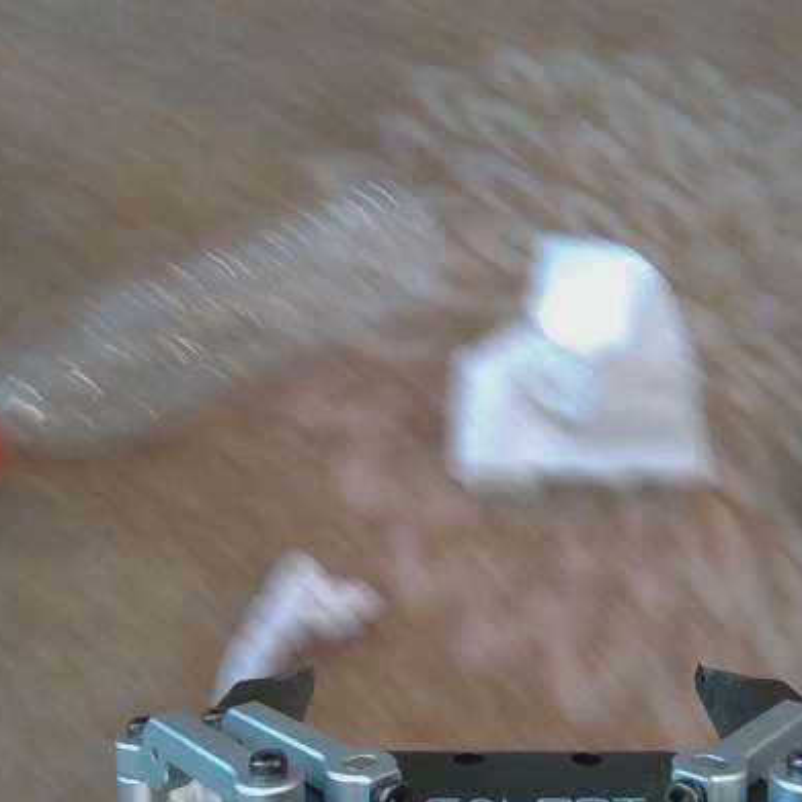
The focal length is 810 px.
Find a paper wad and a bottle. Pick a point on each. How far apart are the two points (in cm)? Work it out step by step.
Paper wad: pixel (579, 380), depth ≈ 37.2 cm
Bottle: pixel (193, 331), depth ≈ 34.3 cm
Offset across the image ≈ 16.9 cm
Depth offset = 37.2 − 34.3 = 2.9 cm
Total distance = √(offset across the image² + depth offset²) = √(16.9² + 2.9²) = 17.1 cm
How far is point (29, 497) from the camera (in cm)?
34.7
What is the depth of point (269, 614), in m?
0.334
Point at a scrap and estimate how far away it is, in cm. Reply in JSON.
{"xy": [304, 612], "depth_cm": 33.9}
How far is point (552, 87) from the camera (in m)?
0.509
